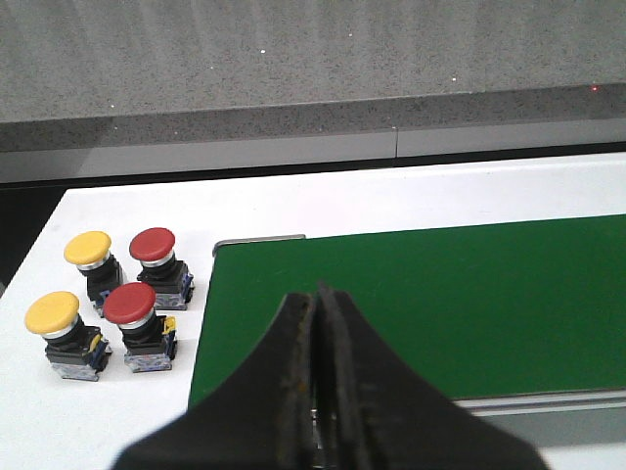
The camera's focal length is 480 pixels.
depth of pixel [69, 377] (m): 0.392
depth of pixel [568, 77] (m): 0.527
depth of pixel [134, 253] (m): 0.399
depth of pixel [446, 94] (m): 0.523
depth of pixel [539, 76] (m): 0.533
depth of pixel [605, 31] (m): 0.616
